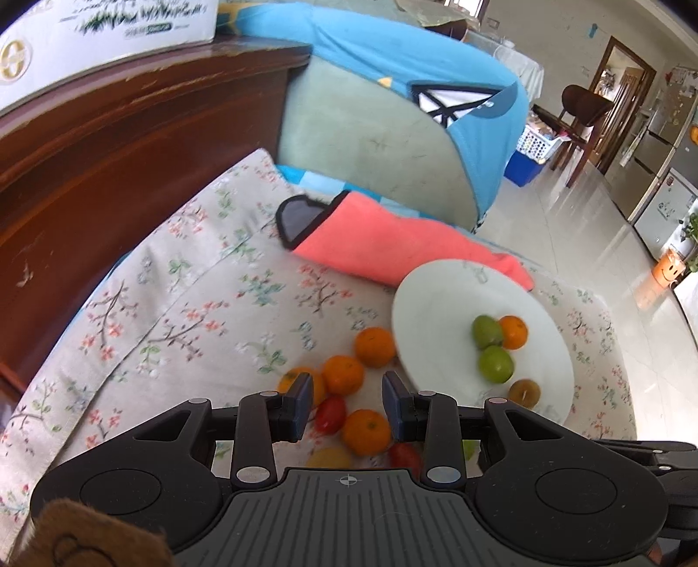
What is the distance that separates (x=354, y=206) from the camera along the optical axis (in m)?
0.331

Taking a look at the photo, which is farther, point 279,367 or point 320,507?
point 279,367

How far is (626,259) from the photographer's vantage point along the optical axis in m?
1.549

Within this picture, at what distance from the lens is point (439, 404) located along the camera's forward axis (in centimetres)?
9.6

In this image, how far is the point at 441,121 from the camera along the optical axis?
351mm

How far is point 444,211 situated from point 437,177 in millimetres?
53

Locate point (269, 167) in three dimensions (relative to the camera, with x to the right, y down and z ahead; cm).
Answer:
(-10.0, -16.8, 37.7)

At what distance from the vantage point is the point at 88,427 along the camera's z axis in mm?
161

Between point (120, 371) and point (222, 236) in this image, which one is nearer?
point (120, 371)

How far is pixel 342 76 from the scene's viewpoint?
35.3cm

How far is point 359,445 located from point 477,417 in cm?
11.7

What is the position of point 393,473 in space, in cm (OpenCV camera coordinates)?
(0.9, 3.6, 6.1)

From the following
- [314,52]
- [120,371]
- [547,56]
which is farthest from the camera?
[547,56]

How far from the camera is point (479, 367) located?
25.3 centimetres

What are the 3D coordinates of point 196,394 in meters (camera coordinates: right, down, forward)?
(-0.106, 0.065, 0.202)

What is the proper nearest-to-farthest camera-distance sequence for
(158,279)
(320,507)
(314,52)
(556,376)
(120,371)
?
(320,507)
(120,371)
(158,279)
(556,376)
(314,52)

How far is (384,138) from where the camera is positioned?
396mm

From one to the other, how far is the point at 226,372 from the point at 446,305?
0.680ft

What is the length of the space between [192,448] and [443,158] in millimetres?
420

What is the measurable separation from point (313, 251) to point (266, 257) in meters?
0.049

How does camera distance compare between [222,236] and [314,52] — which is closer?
[222,236]

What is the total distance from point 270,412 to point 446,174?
0.396m

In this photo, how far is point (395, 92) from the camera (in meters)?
0.346
